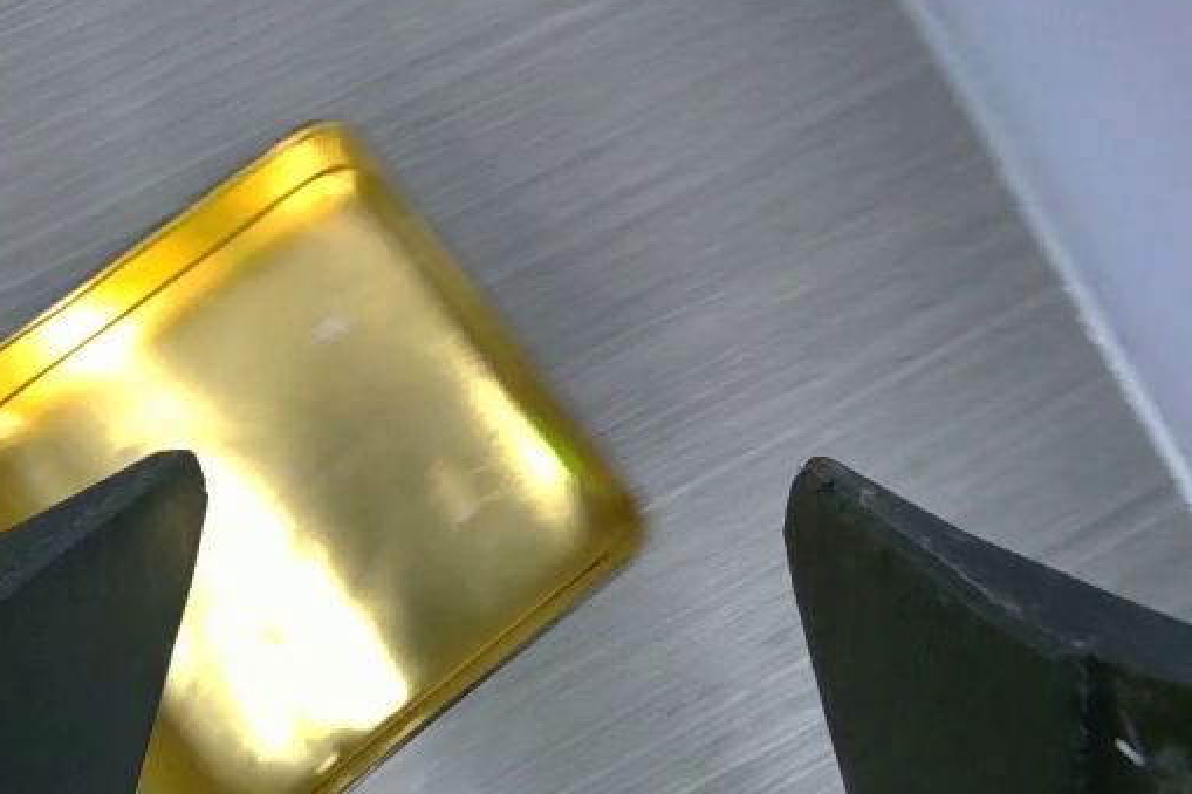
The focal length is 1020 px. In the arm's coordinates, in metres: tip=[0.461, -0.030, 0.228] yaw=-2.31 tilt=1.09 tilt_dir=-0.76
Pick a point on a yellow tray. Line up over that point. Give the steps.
Yellow tray: at (286, 345)
Spot straight below the gripper: (469, 535)
Offset right in the image ≈ -0.065 m
Offset up in the image ≈ 0.067 m
Image right, in the arm's axes = (cos(yaw), sin(yaw)) = (cos(-2.31), sin(-2.31)) = (-0.674, -0.739)
Image up, in the arm's axes = (-sin(yaw), cos(yaw)) = (0.739, -0.674)
Move = offset right · image right + offset up · image up = -0.065 · (-0.674, -0.739) + 0.067 · (0.739, -0.674) = (0.093, 0.003) m
Target = tip + move = (0.461, -0.030) + (0.093, 0.003) = (0.554, -0.027) m
Length of the move = √(0.093² + 0.003²) = 0.093 m
Lined up to begin with (within 0.02 m)? 0.093 ≥ 0.02, so no
